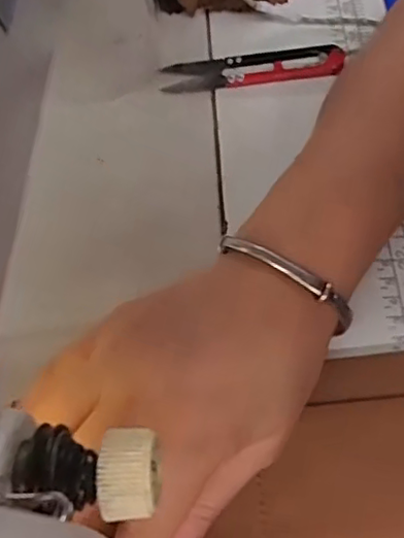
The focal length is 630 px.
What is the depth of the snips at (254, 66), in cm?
36.4
